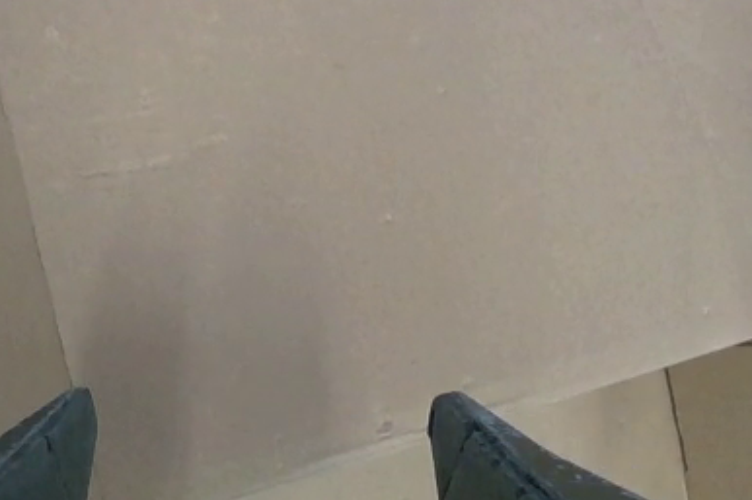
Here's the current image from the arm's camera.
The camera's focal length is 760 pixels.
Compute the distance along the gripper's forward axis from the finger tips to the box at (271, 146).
105 millimeters.
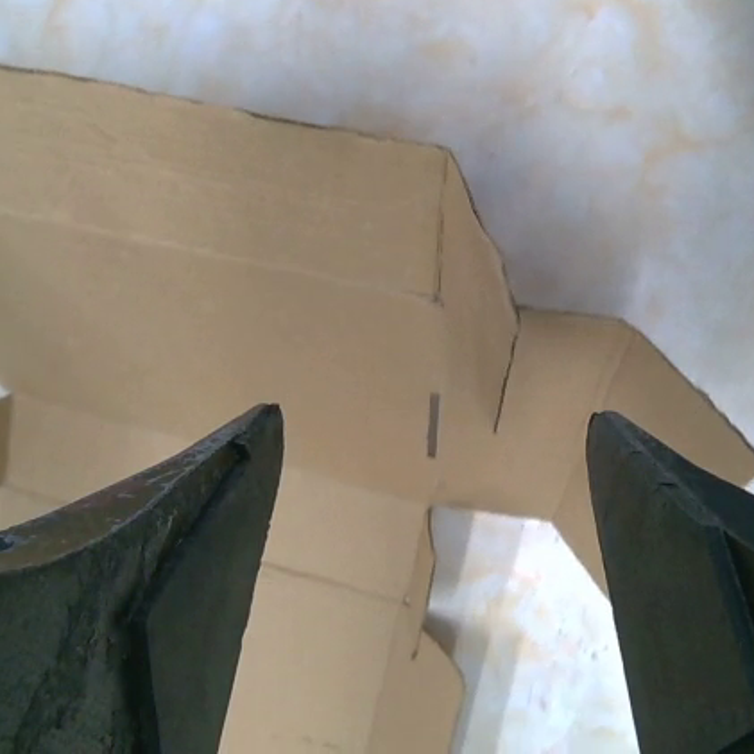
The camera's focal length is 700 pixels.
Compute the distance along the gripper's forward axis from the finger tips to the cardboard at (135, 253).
108 millimeters.
